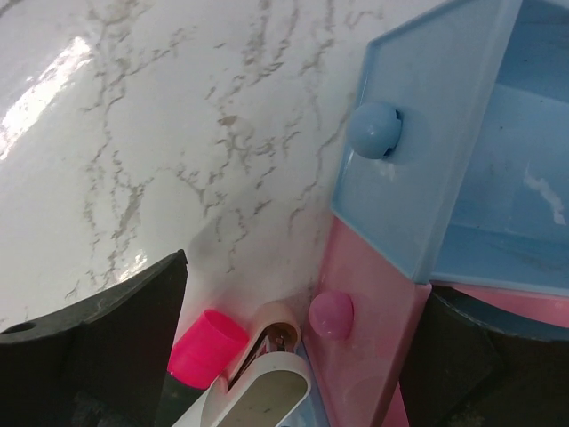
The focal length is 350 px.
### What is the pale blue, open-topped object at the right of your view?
It is a plastic bin.

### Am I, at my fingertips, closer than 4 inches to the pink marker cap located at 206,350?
yes

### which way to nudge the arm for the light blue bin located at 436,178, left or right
Right, as far as I can tell.

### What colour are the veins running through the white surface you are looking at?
The veins are grey.

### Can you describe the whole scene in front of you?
I see a white, marble-patterned surface with grey veins. On the right, a light blue plastic bin sits against a pink one, each with a rounded knob on its side. Near the bottom there is a bright pink cap-like piece beside a cream-coloured object, with dark gripper fingers at the edges.

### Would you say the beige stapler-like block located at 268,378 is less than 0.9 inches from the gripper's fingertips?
no

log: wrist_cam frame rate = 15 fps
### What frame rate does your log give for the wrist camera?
The log gives a frame rate of 15 fps.

